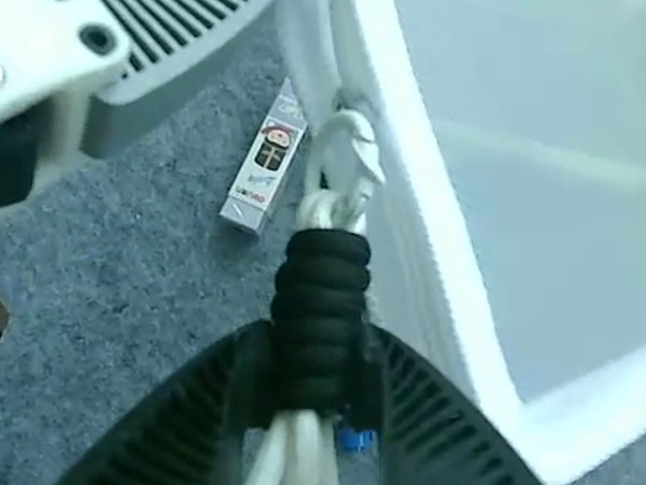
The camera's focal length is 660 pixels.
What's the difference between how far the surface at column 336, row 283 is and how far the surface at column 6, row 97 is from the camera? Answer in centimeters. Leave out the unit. 2.7
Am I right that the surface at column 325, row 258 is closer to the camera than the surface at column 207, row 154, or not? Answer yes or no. yes
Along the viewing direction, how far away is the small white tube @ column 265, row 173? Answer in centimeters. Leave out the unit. 24.9
